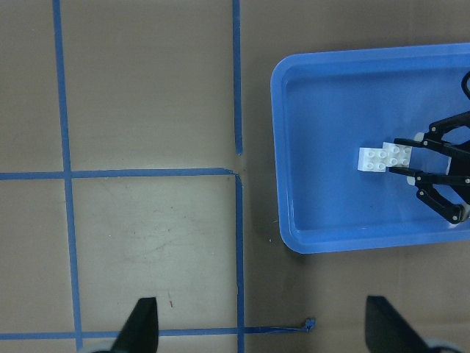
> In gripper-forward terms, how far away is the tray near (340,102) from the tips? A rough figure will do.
13 inches
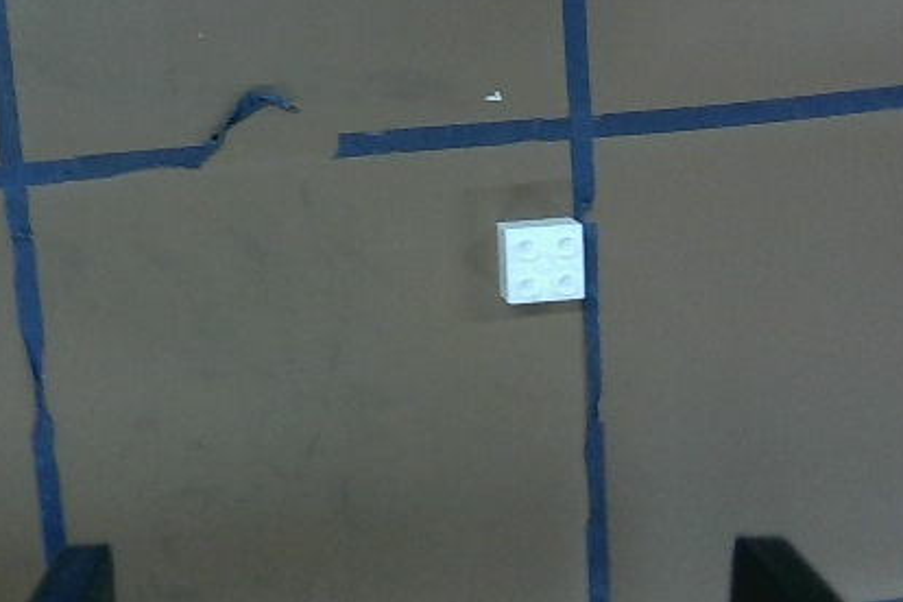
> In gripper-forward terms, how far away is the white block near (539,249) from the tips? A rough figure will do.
10 inches
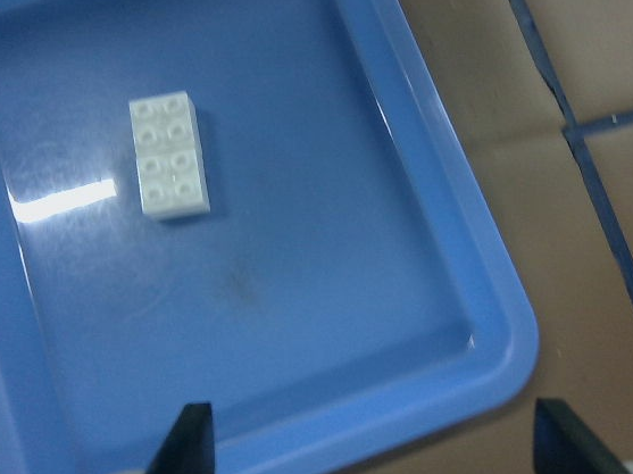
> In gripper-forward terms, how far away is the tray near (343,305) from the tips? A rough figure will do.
5 inches
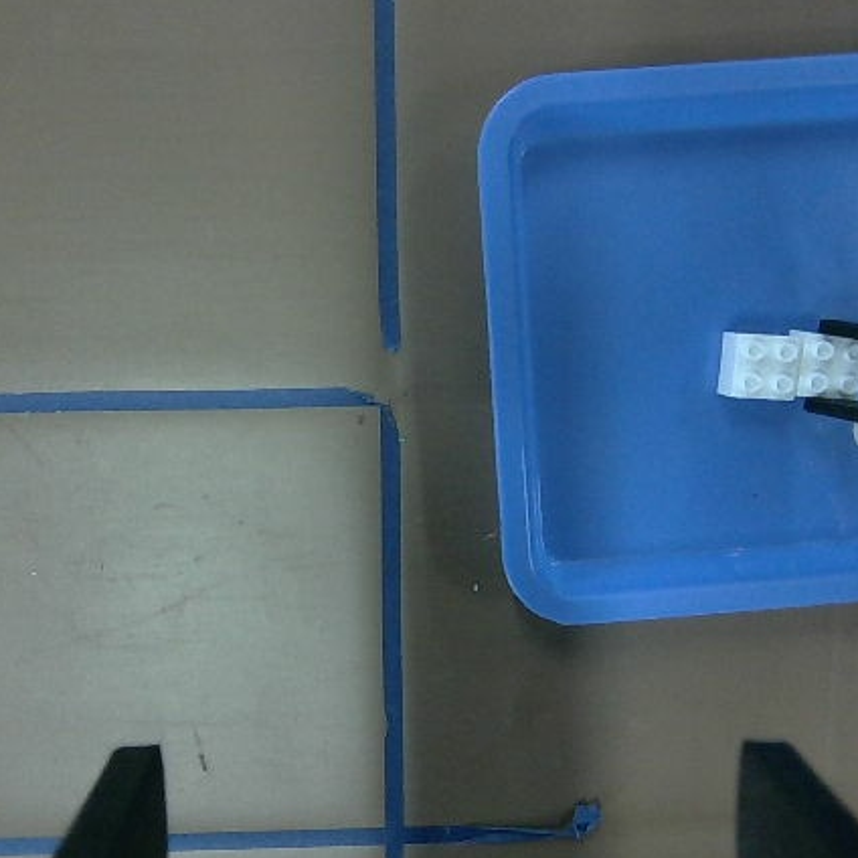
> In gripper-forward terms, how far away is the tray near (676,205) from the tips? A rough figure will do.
13 inches
